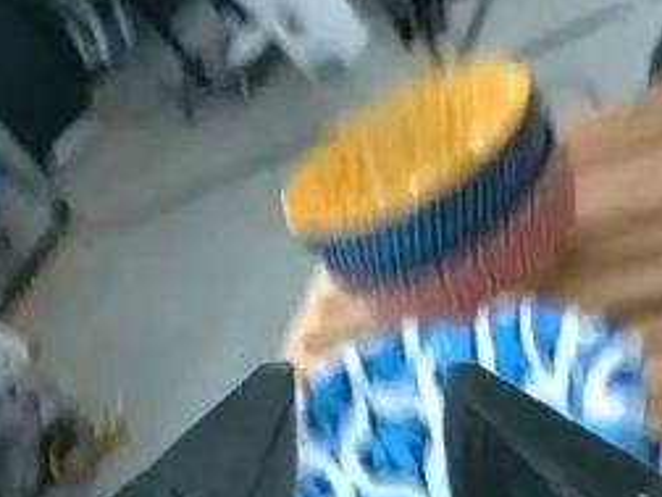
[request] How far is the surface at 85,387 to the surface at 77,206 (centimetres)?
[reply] approx 212.2 cm
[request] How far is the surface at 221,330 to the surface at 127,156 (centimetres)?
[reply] approx 261.3 cm
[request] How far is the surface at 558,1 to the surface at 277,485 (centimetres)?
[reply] approx 318.5 cm
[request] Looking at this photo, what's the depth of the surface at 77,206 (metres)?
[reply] It's roughly 5.091 m from the lens.
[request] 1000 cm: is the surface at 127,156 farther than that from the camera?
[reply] Nope
